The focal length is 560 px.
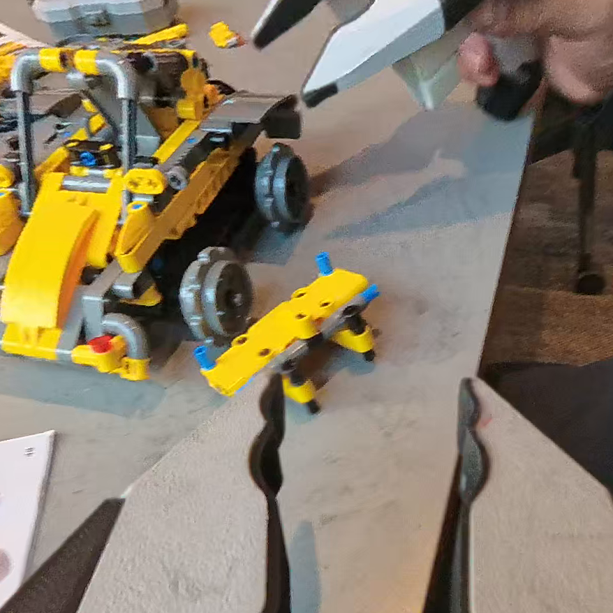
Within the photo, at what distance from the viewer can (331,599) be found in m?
0.158

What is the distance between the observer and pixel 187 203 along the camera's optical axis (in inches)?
10.30

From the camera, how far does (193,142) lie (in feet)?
0.881

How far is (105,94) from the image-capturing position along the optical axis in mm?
271

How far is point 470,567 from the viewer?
0.072 m

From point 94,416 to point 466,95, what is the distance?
0.985 ft

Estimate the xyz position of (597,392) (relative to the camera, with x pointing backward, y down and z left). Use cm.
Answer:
(-31.2, 5.2, -17.3)

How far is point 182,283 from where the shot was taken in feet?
0.765

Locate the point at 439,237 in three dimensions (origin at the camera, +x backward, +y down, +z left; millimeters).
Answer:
(-285, -31, -67)

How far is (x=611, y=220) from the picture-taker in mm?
1352

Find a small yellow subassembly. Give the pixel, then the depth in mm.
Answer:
(291, 329), 223 mm

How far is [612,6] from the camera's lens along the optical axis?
0.282m

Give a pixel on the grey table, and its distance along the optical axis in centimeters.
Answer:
[399, 227], 29.5 centimeters
